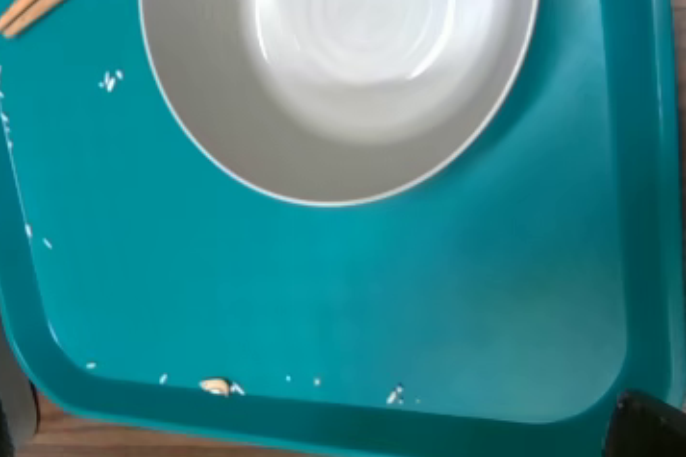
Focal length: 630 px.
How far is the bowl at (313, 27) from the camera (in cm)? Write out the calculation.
Real size ≈ 12.4 cm
Edges: (143, 27), (531, 27)
Apparent size = 531 - 143 = 388 px
Depth = focal length · real size / apparent size = 630 · 12.4 / 388 = 20.1 cm
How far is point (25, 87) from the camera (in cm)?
29.7
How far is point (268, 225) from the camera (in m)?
0.250
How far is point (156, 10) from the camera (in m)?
0.211
